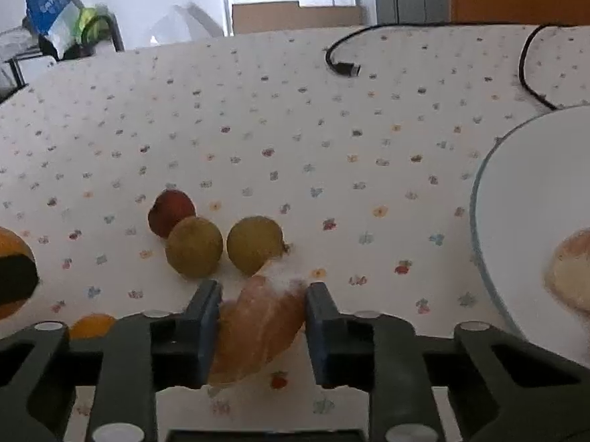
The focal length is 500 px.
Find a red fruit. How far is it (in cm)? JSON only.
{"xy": [171, 206], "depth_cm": 24.6}
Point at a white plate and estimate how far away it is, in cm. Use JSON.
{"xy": [573, 170], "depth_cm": 21.1}
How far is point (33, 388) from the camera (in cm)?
6.5
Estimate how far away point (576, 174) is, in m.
0.210
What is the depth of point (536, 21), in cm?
54.5
